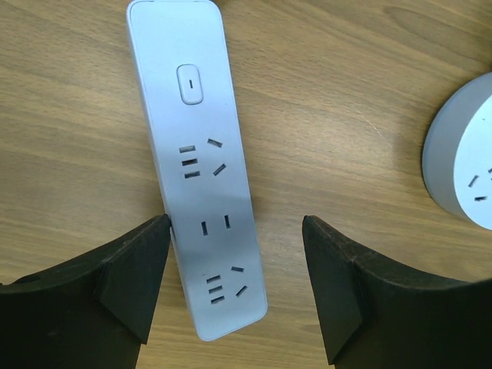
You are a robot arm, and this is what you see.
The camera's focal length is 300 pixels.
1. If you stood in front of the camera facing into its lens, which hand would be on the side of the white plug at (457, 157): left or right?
left
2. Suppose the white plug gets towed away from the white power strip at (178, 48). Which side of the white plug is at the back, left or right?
left
